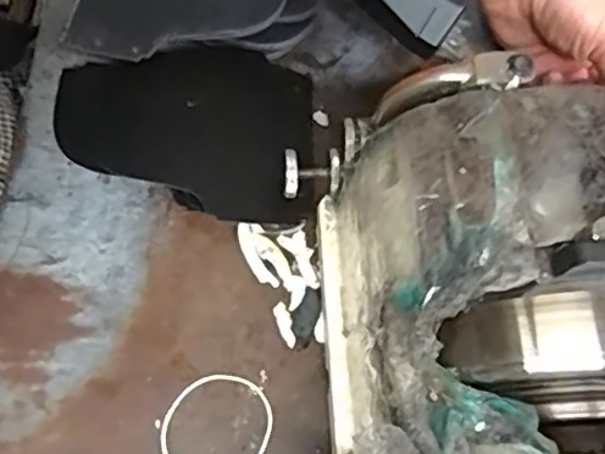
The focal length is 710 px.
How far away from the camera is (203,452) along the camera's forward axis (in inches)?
13.45

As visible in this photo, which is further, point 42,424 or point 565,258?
point 42,424

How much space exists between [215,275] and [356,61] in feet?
0.51

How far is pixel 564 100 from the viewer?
0.26 meters

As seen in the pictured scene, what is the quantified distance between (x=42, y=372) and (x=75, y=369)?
0.02 metres

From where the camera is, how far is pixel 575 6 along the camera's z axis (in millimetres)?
341

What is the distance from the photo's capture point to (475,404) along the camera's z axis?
0.24 metres

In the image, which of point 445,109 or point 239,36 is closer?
point 445,109

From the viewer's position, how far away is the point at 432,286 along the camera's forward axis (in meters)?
0.25

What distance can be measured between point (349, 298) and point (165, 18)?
18.7 centimetres

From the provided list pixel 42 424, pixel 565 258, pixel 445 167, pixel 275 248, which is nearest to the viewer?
pixel 565 258

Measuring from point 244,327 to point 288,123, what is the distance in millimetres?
118

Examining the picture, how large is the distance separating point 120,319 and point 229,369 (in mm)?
62

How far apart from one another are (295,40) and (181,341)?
7.18 inches

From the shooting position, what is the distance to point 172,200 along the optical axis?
38.3cm

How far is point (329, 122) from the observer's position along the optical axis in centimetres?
40.6

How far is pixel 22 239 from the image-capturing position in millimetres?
367

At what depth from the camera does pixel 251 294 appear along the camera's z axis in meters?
0.37

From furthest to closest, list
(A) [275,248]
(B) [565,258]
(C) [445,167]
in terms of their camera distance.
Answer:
1. (A) [275,248]
2. (C) [445,167]
3. (B) [565,258]

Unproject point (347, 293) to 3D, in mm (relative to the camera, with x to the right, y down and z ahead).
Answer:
(22, 33, 353)

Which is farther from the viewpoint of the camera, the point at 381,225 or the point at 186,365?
the point at 186,365

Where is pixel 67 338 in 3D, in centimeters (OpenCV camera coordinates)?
(-11.9, 5.6, 35.3)

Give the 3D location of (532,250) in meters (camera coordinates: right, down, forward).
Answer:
(0.077, 0.008, 0.243)
